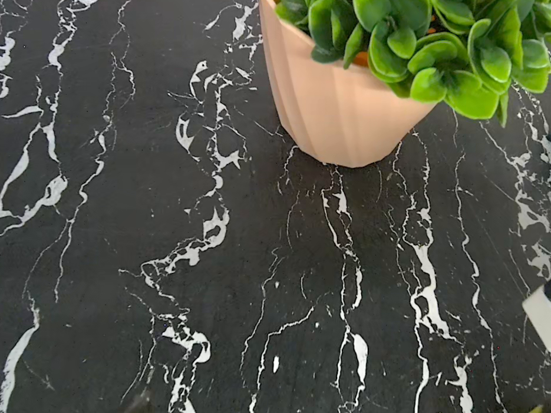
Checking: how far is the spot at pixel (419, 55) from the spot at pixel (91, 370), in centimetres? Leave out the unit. 23.6
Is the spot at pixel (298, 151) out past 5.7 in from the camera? yes
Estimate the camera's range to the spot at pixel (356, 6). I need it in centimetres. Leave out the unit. 15.5
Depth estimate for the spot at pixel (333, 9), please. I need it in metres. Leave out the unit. 0.168
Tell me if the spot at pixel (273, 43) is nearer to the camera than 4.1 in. no
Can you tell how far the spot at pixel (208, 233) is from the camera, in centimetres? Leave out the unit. 28.0
